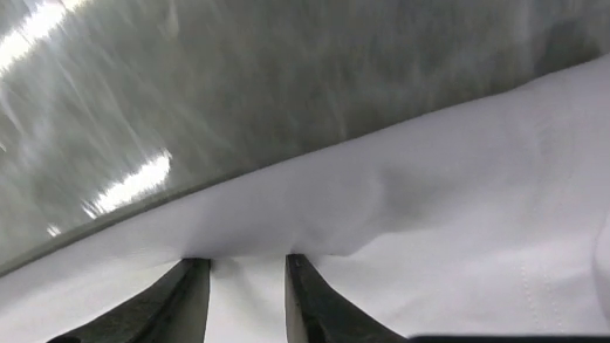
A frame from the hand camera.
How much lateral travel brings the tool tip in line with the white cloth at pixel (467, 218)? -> 0.065 m to the right
